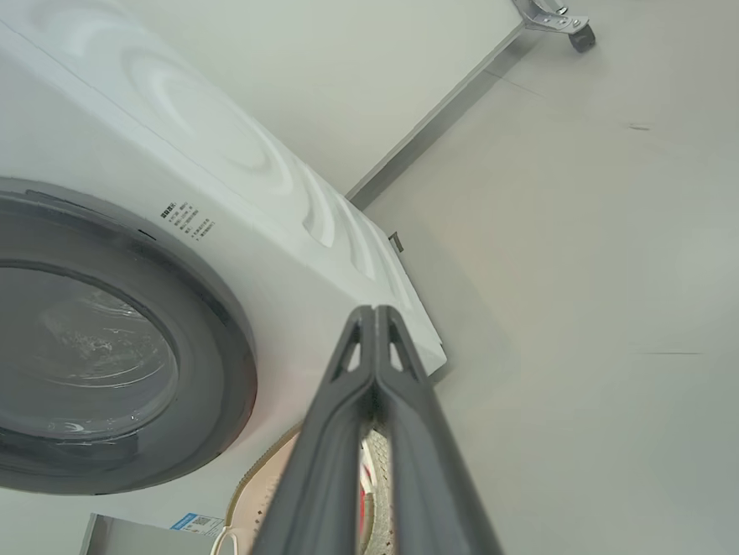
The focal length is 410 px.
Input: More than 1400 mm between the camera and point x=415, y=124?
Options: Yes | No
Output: No
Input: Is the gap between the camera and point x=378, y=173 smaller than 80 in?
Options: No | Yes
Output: Yes
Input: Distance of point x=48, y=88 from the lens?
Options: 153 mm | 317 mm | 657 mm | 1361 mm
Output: 317 mm
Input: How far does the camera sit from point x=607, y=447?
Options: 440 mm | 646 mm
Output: 440 mm
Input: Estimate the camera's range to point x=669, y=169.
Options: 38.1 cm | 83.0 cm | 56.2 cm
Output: 56.2 cm
